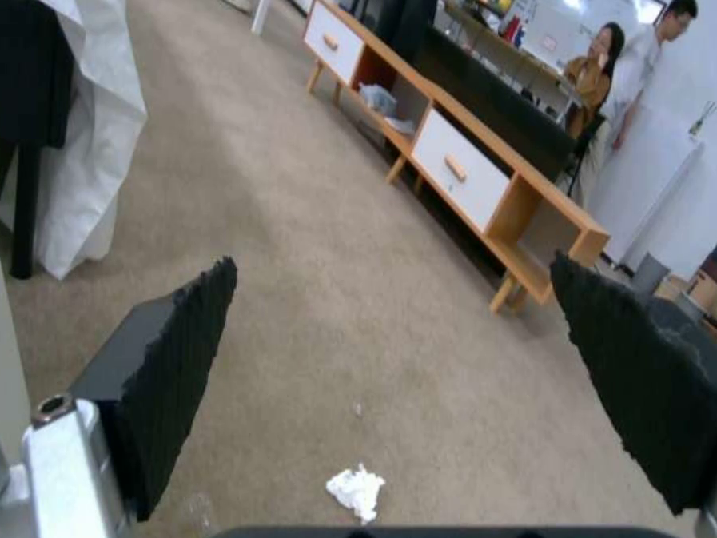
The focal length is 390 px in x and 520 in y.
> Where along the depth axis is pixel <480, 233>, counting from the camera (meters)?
1.51
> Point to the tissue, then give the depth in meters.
<356, 491>, 0.65m
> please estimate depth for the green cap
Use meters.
Can't see any green cap.
